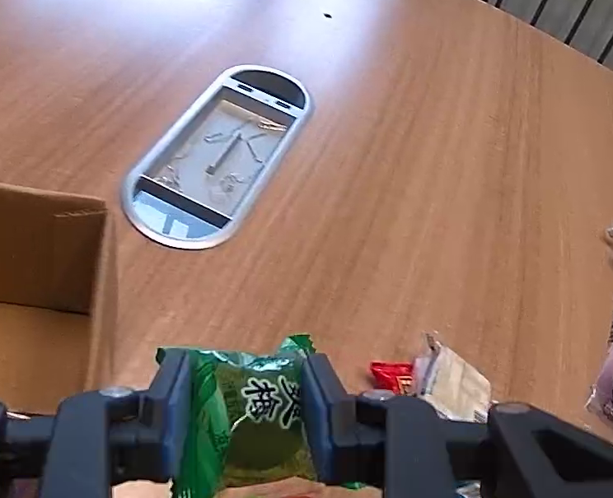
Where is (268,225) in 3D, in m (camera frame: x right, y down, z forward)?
(-0.028, -0.017, 0.455)

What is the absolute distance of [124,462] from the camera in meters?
0.100

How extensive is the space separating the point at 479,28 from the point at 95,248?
27.82 inches

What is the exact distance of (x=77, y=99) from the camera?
48.3 centimetres

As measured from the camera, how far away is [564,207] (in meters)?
0.592

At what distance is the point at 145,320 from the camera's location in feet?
1.216

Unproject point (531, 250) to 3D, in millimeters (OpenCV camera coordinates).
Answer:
(204, 3, 532)

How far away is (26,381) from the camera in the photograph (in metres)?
0.309

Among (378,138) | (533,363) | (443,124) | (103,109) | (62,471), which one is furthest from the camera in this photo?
(443,124)

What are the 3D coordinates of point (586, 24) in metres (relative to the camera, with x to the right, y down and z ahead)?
(0.827, -0.637, 1.572)

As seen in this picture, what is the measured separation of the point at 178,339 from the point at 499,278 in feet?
0.889

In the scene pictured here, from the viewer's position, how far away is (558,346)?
464 mm

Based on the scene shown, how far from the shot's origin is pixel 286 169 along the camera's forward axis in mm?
501

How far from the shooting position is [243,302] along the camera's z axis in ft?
1.321

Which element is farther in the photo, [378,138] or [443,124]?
[443,124]

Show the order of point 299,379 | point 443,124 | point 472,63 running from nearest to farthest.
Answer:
point 299,379 → point 443,124 → point 472,63

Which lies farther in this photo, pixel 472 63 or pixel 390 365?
pixel 472 63

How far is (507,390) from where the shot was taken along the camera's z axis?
421 millimetres

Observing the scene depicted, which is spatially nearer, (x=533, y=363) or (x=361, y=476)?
(x=361, y=476)

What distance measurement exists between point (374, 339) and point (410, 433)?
326 millimetres

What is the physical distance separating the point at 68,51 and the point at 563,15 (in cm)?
152.1

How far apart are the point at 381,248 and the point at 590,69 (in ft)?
2.064

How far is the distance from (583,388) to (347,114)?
12.92 inches
